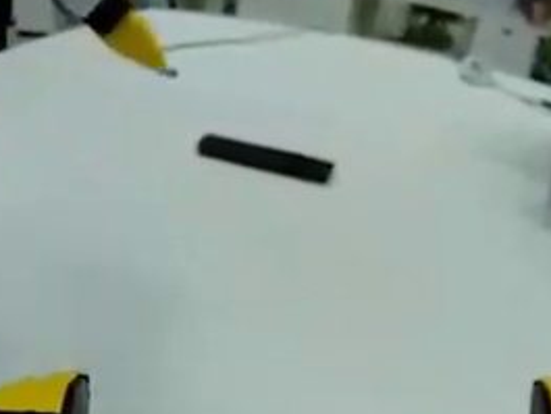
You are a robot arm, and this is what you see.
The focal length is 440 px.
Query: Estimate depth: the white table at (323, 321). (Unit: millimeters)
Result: 302 millimeters from the camera.
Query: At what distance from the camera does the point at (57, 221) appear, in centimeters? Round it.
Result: It's 37 centimeters away.
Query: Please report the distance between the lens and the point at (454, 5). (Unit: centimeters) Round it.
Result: Around 227 centimeters.
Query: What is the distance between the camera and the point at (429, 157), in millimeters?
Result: Maybe 526 millimeters.
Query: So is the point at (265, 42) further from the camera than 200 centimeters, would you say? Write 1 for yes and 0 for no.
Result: 0
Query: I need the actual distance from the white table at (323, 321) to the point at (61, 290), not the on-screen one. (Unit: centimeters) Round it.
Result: I get 19 centimeters.
